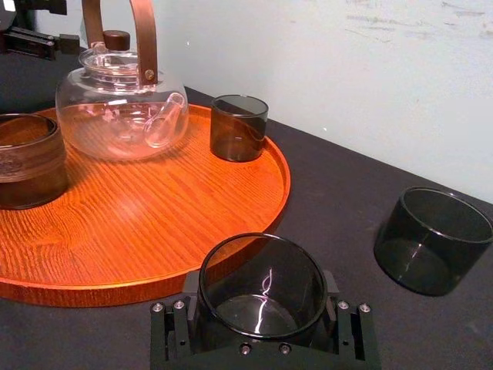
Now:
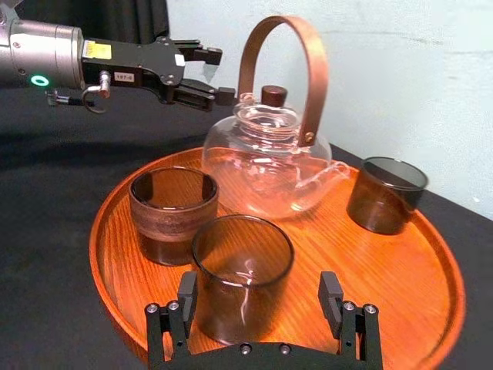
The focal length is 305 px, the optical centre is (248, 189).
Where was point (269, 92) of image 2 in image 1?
[110, 36]
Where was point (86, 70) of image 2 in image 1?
out of view
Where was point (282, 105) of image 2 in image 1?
[127, 49]
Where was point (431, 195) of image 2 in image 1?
[292, 130]
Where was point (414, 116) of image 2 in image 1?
[271, 61]
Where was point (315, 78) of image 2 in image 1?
[139, 13]
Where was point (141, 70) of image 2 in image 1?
out of view
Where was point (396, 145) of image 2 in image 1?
[262, 89]
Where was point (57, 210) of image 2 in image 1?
out of view
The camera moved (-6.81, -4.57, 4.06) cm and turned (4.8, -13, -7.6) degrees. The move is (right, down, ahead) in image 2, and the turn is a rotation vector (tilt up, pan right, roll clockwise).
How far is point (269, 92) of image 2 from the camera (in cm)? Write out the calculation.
In image 1: (110, 36)
Lens distortion: small
With the camera's turn undone = (110, 36) rotated by (-4.8, 13, 7.6) degrees = (207, 64)
Disparity in x = 207 - 269 = -62 px
Pixels from centre = 207 - 248 = -41 px
Depth = (focal length * move right - pixels from centre * move ahead) / disparity = (305 * (-6.81) - (-41) * 4.06) / (-62) = (-2077.05 - (-166.46)) / (-62) = -1910.59 / (-62) = 30.8 cm
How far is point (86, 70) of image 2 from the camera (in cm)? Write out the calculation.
In image 1: out of view, so can't triangulate
Depth ≈ 29.5 cm
